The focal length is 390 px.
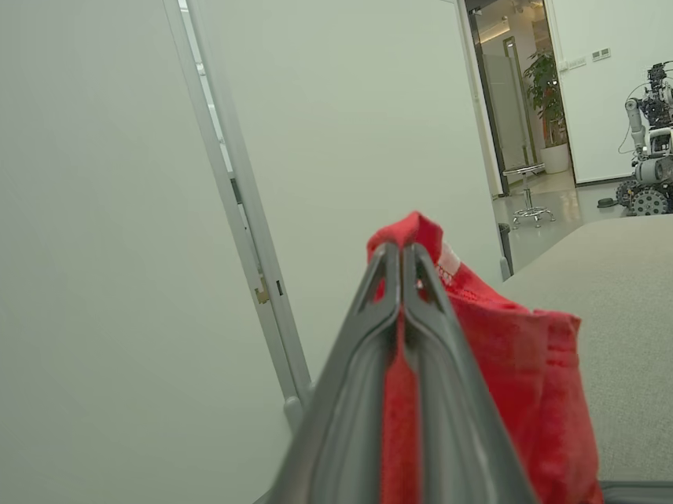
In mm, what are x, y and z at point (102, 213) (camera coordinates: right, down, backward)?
(-392, -65, -697)

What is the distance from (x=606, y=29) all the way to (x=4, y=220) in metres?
4.383

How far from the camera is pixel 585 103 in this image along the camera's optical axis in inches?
137.31

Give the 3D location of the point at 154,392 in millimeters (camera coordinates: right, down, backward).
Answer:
(-324, 253, -743)

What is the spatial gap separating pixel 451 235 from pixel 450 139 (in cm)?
34.3

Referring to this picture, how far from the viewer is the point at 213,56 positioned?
2.657 feet

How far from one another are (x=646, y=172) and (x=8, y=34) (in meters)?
2.956

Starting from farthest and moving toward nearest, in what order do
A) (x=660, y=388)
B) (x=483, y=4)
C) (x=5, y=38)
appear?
(x=483, y=4) → (x=5, y=38) → (x=660, y=388)

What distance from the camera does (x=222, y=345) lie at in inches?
32.33

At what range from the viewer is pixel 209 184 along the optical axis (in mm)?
808

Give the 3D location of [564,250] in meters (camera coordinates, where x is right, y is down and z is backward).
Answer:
(0.577, -0.002, -0.914)

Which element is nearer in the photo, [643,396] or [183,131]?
[643,396]

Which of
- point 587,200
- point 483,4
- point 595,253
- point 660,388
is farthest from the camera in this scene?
point 483,4

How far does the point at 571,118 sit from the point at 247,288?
4073mm

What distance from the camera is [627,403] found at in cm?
40.3

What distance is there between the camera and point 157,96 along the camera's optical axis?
74.9cm

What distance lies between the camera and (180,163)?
77.5 cm

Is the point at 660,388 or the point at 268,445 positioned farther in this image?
the point at 268,445

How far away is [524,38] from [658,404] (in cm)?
459.8

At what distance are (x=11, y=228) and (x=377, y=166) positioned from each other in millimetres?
787

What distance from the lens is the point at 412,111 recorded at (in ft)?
3.863

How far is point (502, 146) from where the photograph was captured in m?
4.036

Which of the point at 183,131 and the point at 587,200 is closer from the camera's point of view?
the point at 183,131
